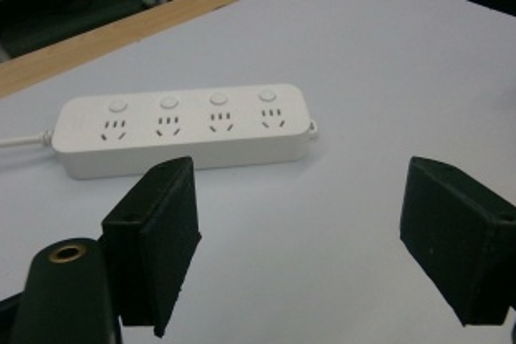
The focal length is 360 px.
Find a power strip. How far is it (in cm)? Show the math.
Location: (234, 126)
Opposite edges: (53, 139), (312, 121)
Span in pixels = sqrt((312 - 53)**2 + (139 - 121)**2) = 260 px
Actual span ~ 20.4 cm
Distance = focal length * actual span / span in pixels = 360 * 20.4 / 260 = 28.2 cm
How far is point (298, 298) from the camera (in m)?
0.238
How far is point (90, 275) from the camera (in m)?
0.066
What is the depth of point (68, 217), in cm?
27.1
